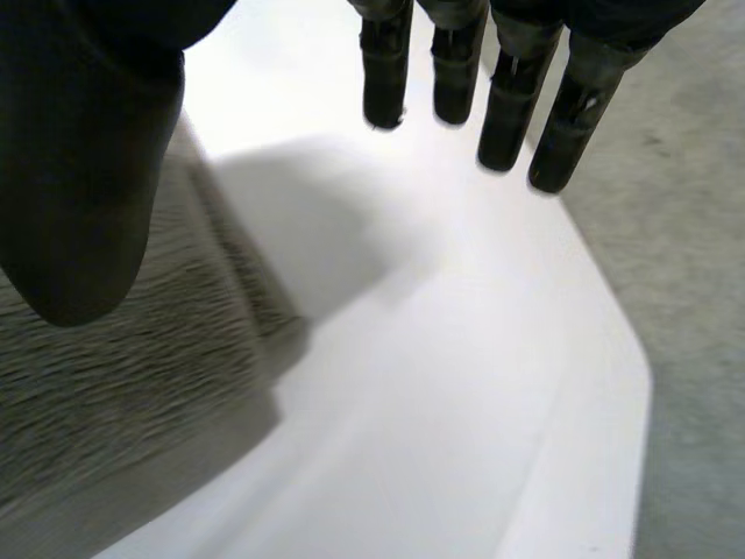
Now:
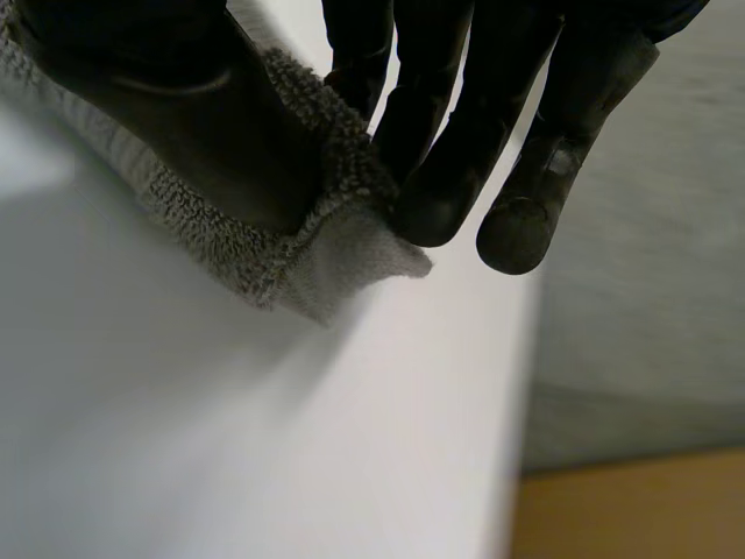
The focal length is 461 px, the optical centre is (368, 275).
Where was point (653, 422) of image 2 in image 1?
out of view
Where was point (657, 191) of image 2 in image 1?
out of view
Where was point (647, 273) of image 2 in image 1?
out of view
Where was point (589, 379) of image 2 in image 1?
out of view
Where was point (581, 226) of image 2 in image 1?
[699, 417]
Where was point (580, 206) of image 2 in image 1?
[700, 395]
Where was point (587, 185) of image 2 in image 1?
[712, 373]
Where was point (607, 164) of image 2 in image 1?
[743, 354]
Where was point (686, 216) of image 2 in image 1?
out of view
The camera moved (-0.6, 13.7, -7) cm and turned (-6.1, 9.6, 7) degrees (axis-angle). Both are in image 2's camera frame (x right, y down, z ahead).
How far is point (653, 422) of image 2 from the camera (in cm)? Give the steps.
Same point in image 1: out of view, so can't triangulate
Estimated depth ≈ 79.9 cm
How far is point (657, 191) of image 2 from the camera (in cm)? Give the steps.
Same point in image 1: out of view, so can't triangulate
Estimated depth ≈ 61.8 cm
